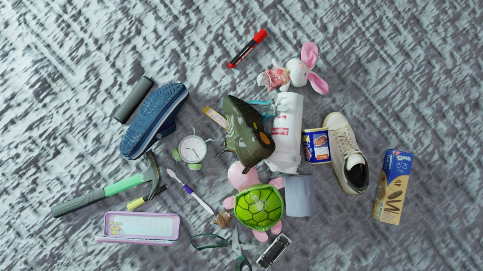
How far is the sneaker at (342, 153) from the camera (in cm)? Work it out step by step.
Edge pixels: (331, 112), (361, 193)
Actual size across the view ≈ 23.9 cm
Size in the image = √((361 - 331)² + (193 - 112)²) = 86 px
Focal length ≈ 350 px
Depth = focal length · actual size / size in the image = 350 · 23.9 / 86 = 97.3 cm
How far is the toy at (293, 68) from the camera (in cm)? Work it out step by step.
Edge pixels: (257, 83), (327, 83)
Actual size across the view ≈ 19.7 cm
Size in the image = 327 - 257 = 70 px
Depth = focal length · actual size / size in the image = 350 · 19.7 / 70 = 98.5 cm
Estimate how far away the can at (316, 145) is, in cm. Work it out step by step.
Edge pixels: (314, 128), (318, 163)
Actual size across the view ≈ 9.8 cm
Size in the image = √((318 - 314)² + (163 - 128)²) = 35 px
Depth = focal length · actual size / size in the image = 350 · 9.8 / 35 = 98.0 cm
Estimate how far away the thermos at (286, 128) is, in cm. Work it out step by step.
Edge pixels: (296, 92), (280, 172)
Actual size across the view ≈ 22.5 cm
Size in the image = √((296 - 280)² + (172 - 92)²) = 82 px
Depth = focal length · actual size / size in the image = 350 · 22.5 / 82 = 96.0 cm
